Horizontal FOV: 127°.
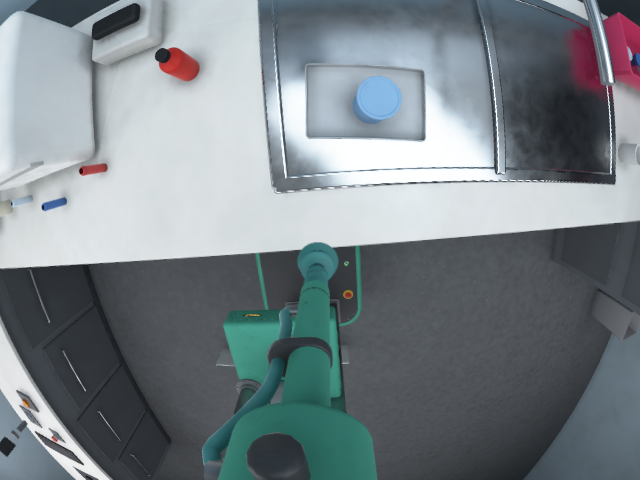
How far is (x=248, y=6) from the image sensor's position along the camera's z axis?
0.477m

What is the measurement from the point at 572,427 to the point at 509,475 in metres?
1.299

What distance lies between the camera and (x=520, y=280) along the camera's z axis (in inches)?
65.05

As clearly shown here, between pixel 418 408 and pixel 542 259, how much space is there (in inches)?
59.54

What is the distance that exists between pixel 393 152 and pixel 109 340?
240.4cm

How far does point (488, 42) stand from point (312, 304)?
70.9 cm

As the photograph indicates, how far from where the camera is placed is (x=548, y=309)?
68.06 inches

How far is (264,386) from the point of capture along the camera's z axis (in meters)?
0.098

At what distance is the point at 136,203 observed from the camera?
2.002 ft

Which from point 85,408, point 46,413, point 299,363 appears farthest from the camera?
point 85,408

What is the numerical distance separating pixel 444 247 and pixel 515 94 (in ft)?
3.837

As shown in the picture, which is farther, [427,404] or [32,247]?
[427,404]

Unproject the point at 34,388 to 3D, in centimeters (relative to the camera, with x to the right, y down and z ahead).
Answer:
(-167.2, 87.0, 91.6)

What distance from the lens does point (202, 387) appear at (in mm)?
1948

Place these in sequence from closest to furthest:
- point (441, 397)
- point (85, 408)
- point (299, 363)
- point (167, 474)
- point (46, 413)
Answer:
1. point (299, 363)
2. point (46, 413)
3. point (85, 408)
4. point (441, 397)
5. point (167, 474)

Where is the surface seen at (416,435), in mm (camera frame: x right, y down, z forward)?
(886, 1794, 2115)

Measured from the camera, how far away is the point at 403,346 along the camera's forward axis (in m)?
1.793

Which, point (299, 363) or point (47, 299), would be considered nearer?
point (299, 363)

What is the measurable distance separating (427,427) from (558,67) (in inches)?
106.26

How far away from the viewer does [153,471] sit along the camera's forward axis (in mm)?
1767

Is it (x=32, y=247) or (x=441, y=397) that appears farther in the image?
(x=441, y=397)

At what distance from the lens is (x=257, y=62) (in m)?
0.520

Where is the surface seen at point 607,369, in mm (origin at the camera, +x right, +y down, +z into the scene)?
(3223, 1452, 1818)
